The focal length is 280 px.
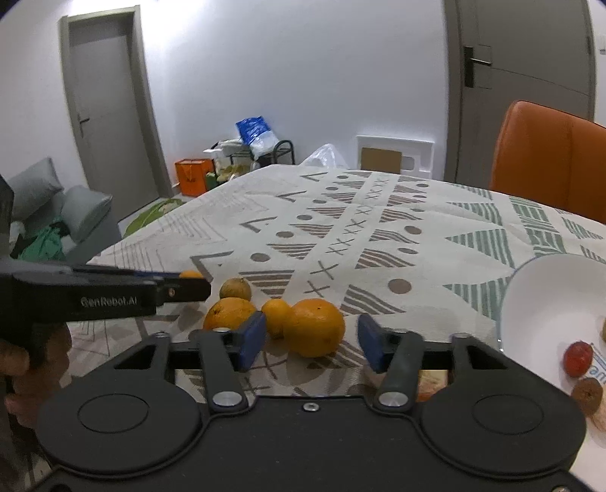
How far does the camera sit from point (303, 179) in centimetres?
44.4

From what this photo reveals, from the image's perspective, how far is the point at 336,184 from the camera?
0.413m

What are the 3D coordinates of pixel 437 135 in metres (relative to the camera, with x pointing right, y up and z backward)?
(0.698, 0.631, -1.362)

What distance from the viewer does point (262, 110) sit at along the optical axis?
1.807 metres

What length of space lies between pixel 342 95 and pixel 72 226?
1.727m

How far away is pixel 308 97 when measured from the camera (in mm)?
1604

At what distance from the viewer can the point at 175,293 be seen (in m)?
0.169

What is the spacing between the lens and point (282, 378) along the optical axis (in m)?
0.162

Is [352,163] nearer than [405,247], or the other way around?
[405,247]

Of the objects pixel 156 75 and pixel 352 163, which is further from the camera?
pixel 156 75

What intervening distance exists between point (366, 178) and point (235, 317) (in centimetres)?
33.1

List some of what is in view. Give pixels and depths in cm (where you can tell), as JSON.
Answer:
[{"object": "small red fruit", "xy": [578, 358]}, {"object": "white plate", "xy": [538, 303], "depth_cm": 15.4}]

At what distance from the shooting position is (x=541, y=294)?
0.157 m

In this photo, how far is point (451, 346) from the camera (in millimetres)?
81

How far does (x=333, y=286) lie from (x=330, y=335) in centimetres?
6.6

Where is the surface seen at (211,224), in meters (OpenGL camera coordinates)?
(-0.125, 0.032, -0.339)

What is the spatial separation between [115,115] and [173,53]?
0.757 m

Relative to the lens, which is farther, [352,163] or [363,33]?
[352,163]
